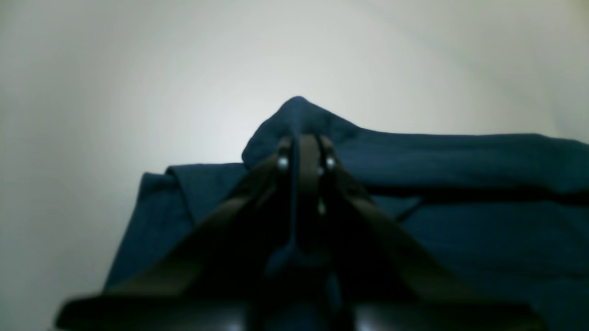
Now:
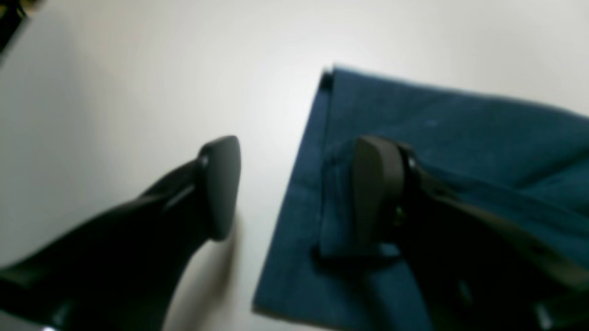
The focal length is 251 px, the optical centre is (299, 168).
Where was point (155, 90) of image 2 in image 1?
out of view
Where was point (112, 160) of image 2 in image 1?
out of view
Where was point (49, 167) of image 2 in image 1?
out of view
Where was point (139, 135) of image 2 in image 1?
out of view
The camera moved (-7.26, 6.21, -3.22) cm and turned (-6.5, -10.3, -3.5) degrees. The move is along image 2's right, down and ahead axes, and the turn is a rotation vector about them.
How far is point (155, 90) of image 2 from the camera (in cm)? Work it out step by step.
Same point in image 1: out of view, so can't triangulate
Estimated depth ~ 19.9 cm
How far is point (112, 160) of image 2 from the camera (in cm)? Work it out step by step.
Same point in image 1: out of view, so can't triangulate
Estimated depth ~ 18.1 cm
